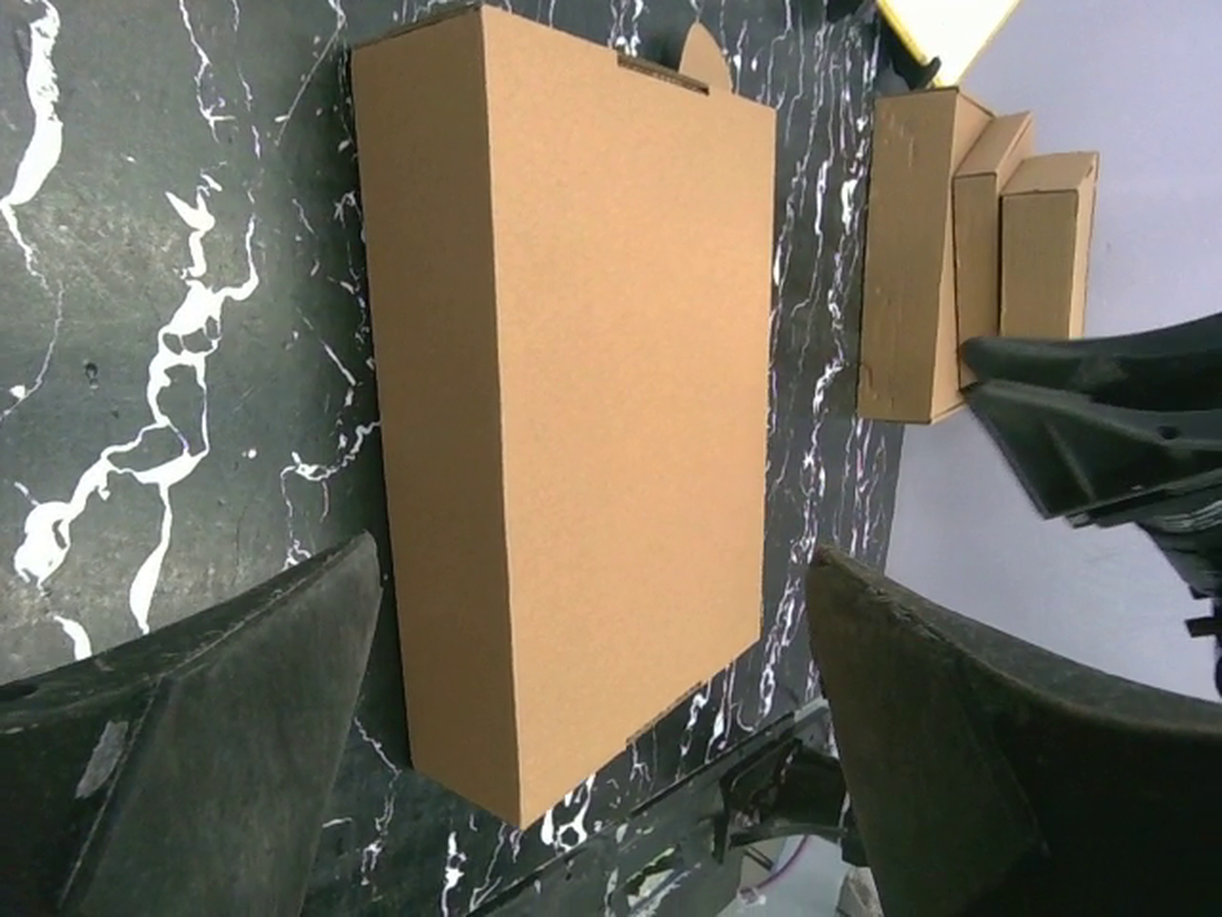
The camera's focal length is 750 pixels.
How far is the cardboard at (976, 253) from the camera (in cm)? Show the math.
Real span: about 18.9 cm
Edges: (960, 342), (1001, 117)
Span in the image = sqrt((1001 - 960)^2 + (342 - 117)^2) = 229 px
Depth = focal length * real span / span in the image = 750 * 18.9 / 229 = 61.9 cm
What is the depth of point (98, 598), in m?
0.200
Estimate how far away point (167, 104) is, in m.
0.197
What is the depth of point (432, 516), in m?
0.253
